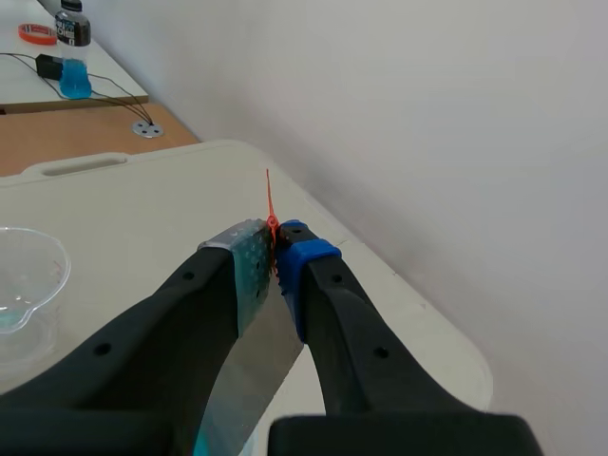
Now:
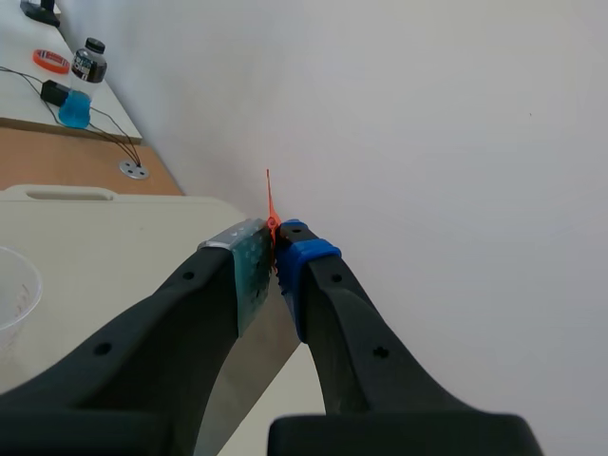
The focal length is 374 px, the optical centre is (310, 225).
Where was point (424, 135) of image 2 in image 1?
[441, 18]
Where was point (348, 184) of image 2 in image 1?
[365, 95]
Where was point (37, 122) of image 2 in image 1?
[41, 101]
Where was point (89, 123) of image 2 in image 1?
[92, 91]
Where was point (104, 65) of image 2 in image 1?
[86, 23]
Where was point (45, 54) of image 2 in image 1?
[29, 28]
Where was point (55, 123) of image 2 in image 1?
[59, 98]
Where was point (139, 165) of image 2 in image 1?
[151, 124]
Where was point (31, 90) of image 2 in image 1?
[27, 69]
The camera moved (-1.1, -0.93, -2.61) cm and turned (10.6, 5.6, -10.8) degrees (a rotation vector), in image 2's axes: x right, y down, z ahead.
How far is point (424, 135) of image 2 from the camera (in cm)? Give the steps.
In image 1: (441, 18)
Lens distortion: small
Without the rotation = (441, 18) rotated by (-10.6, -5.6, 10.8) degrees = (420, 127)
Disparity in y = 127 - 135 = -8 px, too small to triangulate
Estimated depth ≈ 59.5 cm
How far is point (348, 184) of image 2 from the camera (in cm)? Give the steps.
In image 1: (365, 95)
Lens distortion: small
Without the rotation = (365, 95) rotated by (-10.6, -5.6, 10.8) degrees = (342, 178)
Disparity in x = 342 - 348 = -6 px, too small to triangulate
Estimated depth ≈ 68.9 cm
